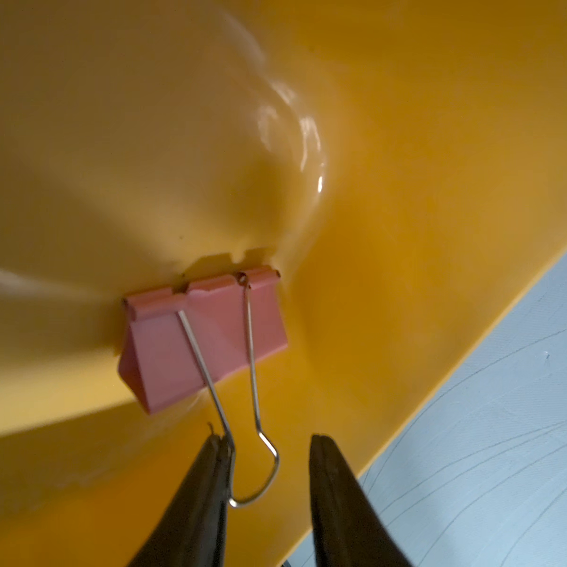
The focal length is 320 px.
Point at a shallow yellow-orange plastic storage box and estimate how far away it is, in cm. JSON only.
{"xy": [69, 154], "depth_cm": 5.3}
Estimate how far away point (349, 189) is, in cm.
9.1
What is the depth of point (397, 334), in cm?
8.9
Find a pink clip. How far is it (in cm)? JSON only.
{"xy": [158, 365], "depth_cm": 8.2}
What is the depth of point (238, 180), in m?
0.08
